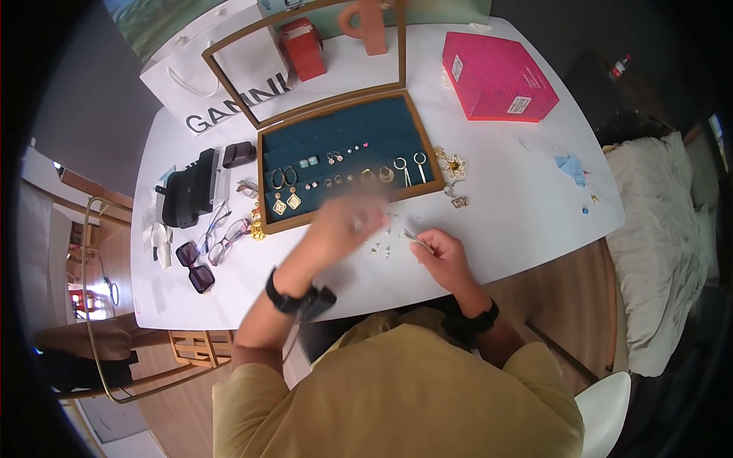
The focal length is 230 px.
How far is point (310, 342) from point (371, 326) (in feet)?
0.74

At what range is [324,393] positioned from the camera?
22.7cm

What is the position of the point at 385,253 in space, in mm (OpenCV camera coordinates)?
(15, 39, 419)

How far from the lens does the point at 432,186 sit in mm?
411

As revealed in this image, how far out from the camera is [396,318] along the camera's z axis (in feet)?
1.50

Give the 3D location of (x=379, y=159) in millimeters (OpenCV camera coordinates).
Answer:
(5, -137, 431)

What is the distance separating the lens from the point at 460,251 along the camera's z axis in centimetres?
35.0

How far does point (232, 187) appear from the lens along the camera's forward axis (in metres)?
0.47

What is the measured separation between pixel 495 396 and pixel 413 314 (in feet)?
0.94

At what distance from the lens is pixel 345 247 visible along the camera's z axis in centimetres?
28.1

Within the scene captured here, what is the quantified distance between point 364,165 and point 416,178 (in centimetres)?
10.0

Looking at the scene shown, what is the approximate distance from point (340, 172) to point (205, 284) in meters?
0.40

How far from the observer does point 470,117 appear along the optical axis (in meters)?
0.45

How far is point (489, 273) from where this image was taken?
408mm

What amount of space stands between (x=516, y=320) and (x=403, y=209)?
1.06 m

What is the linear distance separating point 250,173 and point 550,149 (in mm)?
733

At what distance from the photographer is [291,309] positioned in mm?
305

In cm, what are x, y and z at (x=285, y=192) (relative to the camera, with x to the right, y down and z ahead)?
(-17.9, -7.6, 42.9)
